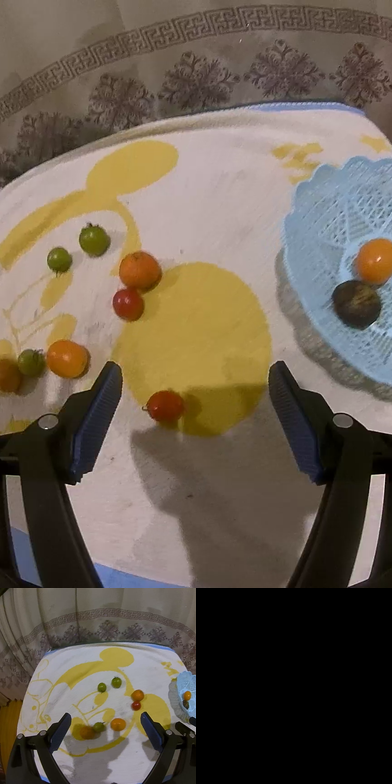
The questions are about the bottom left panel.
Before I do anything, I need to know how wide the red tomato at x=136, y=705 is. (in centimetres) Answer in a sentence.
For the red tomato at x=136, y=705, the width is 3.0cm.
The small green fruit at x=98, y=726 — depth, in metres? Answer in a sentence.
Seen from the camera, the small green fruit at x=98, y=726 lies at a depth of 0.236m.
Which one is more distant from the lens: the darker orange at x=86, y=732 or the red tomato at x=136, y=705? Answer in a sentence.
Between the darker orange at x=86, y=732 and the red tomato at x=136, y=705, the one lying at greater depth is the red tomato.
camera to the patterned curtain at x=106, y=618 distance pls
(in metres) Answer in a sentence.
The distance from the camera to the patterned curtain at x=106, y=618 is 0.375m.
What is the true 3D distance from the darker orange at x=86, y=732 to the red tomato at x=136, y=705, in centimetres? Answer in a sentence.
The darker orange at x=86, y=732 and the red tomato at x=136, y=705 are 16.1cm apart.
